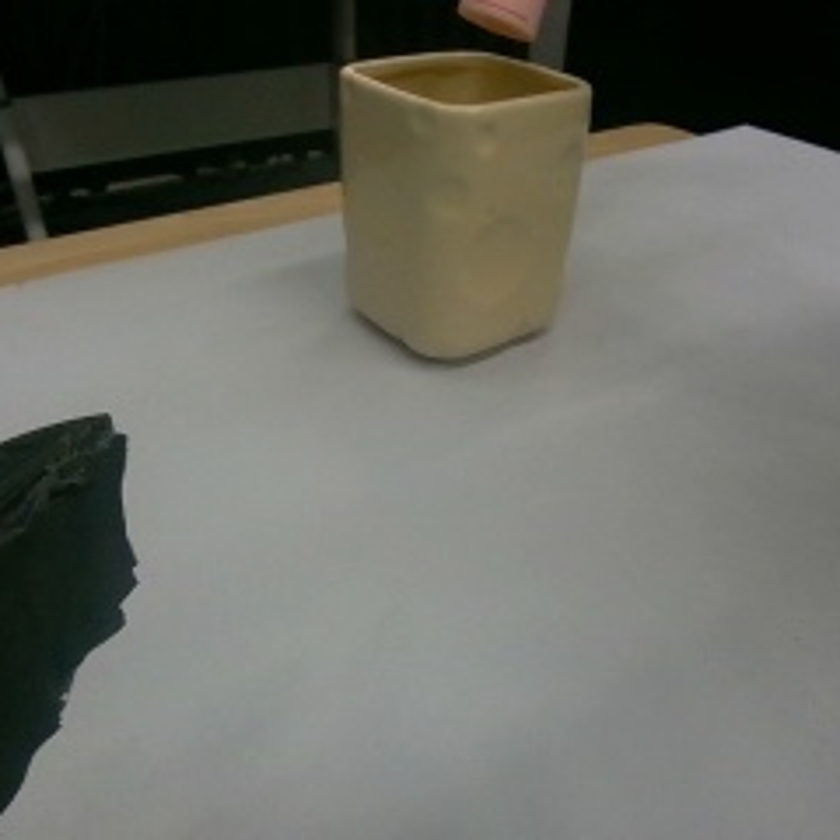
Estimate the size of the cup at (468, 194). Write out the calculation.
Physical span ≈ 13.6 cm
Edges: (460, 53), (479, 354)
Span in the image = √((479 - 460)² + (354 - 53)²) = 302 px
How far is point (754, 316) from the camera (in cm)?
38.5
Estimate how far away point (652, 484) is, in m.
0.279
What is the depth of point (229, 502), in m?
0.263
